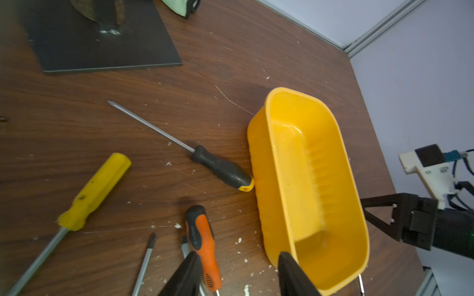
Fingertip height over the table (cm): 10.9
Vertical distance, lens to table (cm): 20.1
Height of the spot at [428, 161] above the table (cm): 13.9
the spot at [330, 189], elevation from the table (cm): 2.3
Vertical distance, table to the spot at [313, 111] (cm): 4.7
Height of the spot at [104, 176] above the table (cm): 1.7
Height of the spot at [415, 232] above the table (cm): 11.1
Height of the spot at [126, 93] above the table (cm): 0.0
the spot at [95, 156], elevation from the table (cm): 0.0
